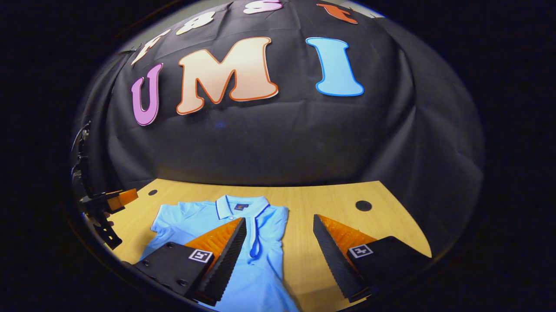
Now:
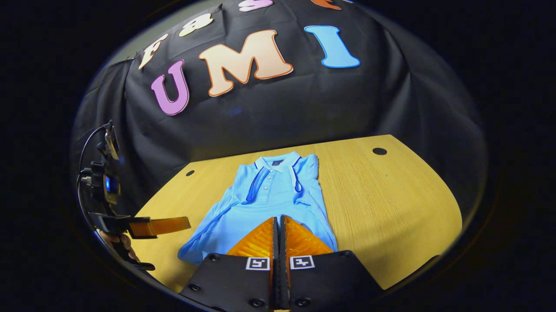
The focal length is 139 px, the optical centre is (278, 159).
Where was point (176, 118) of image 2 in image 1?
[146, 129]
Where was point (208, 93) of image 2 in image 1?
[176, 110]
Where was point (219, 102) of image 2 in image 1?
[187, 122]
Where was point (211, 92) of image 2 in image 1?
[179, 109]
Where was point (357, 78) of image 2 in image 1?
[356, 111]
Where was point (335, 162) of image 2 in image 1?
[308, 217]
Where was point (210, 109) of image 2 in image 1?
[177, 128]
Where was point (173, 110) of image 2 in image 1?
[143, 120]
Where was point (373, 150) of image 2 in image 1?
[357, 203]
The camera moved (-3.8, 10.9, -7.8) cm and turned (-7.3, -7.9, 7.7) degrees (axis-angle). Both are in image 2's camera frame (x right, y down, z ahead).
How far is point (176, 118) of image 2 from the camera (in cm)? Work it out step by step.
Same point in image 1: (146, 129)
Lens distortion: too large to triangulate
Estimated depth ≈ 50.6 cm
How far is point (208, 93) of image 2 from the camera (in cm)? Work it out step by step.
Same point in image 1: (176, 110)
Lens distortion: too large to triangulate
Estimated depth ≈ 46.3 cm
